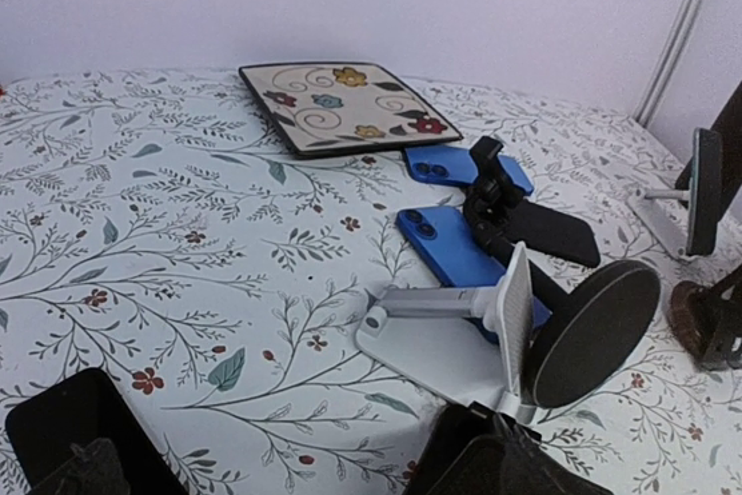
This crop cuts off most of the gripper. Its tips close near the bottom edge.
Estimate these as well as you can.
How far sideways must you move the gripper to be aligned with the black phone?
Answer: Left: 5.0 inches
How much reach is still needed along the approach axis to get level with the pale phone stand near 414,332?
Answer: Roughly 7.1 inches
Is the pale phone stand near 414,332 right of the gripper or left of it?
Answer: Right
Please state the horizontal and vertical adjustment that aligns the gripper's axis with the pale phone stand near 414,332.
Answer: Right: 2.7 inches and down: 3.8 inches
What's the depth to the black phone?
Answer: Roughly 8.6 inches
